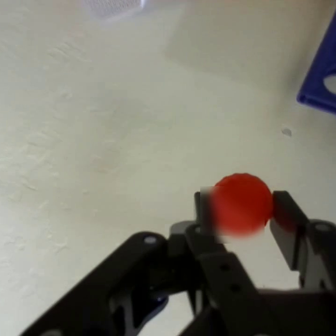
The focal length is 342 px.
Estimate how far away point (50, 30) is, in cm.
44.4
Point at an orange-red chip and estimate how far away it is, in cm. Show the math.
Location: (242, 200)
Edge pixels: (237, 173), (247, 235)
Span in the image = √((247 - 237)² + (235 - 173)²) = 63 px
Physical span ≈ 2.9 cm
Distance from the camera = focal length · physical span / span in the image = 342 · 2.9 / 63 = 15.7 cm
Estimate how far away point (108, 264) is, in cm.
10.7
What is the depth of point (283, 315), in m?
0.088
